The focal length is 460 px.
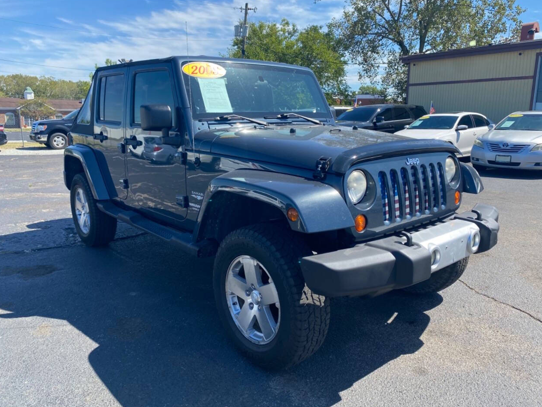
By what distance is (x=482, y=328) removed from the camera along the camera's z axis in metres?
3.37

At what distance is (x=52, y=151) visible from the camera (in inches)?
693

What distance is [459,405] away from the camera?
8.17 ft

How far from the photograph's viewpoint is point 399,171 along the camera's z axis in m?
2.92

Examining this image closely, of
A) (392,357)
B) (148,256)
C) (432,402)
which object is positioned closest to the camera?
(432,402)

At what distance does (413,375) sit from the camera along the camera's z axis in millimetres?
2801

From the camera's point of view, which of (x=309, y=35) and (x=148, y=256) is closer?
(x=148, y=256)

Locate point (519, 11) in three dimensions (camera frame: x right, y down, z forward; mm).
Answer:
(14245, -10985, 26080)

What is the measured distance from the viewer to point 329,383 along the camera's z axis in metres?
2.72

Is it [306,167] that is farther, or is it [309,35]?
[309,35]

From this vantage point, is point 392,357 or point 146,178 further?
point 146,178

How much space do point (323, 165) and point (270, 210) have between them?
2.09 ft

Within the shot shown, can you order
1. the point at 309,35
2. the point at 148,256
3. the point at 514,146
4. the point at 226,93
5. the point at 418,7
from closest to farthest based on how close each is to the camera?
the point at 226,93 → the point at 148,256 → the point at 514,146 → the point at 418,7 → the point at 309,35

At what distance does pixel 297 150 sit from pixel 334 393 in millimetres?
1474

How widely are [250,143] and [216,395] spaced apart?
161 centimetres

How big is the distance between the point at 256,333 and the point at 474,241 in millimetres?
1551

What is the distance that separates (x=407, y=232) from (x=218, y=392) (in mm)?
1478

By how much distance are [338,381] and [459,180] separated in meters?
1.77

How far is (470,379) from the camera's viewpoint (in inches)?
108

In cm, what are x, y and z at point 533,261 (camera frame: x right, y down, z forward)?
(273, 61, 474)

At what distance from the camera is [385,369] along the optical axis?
287cm

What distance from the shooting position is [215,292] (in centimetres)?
315

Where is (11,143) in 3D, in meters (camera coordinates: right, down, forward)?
(-12.25, -2.84, 21.56)
